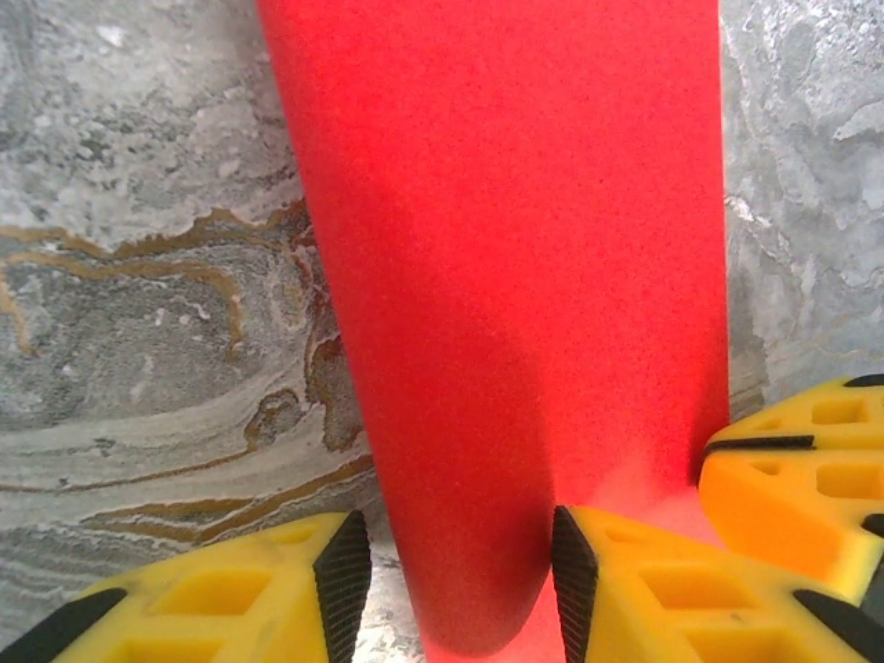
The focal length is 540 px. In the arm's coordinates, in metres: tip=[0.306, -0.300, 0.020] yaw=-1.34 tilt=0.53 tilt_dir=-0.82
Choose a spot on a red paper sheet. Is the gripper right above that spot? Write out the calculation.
Red paper sheet: pixel (511, 159)
Going straight down, the gripper lands at: (456, 536)
Gap right in the picture ≈ 0.010 m
Gap up in the picture ≈ 0.062 m
Picture right, in the arm's axes = (cos(yaw), sin(yaw)) = (cos(-1.34), sin(-1.34)) = (0.229, -0.973)
Picture up, in the arm's axes = (-sin(yaw), cos(yaw)) = (0.973, 0.229)
Move = gap right × picture right + gap up × picture up = 0.010 × (0.229, -0.973) + 0.062 × (0.973, 0.229) = (0.063, 0.004) m
New position = tip + move = (0.306, -0.300) + (0.063, 0.004) = (0.369, -0.296) m
Distance to move = √(0.063² + 0.004²) = 0.063 m
Lined up (within 0.02 m)? 0.063 ≥ 0.02, so no
